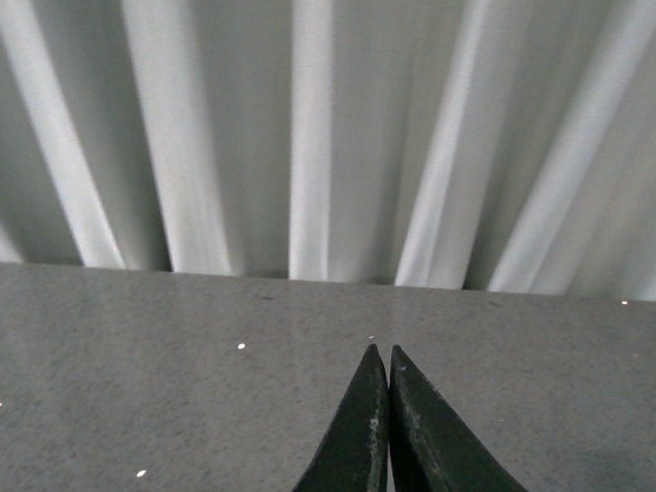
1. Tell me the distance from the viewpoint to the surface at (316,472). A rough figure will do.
Roughly 63mm.
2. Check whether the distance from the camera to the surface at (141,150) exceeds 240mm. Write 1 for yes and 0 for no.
1
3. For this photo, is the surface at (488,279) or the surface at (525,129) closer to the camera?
Going with the surface at (525,129).
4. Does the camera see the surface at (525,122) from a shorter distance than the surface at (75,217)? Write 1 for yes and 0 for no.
1
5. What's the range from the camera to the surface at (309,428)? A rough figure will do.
415mm or so.
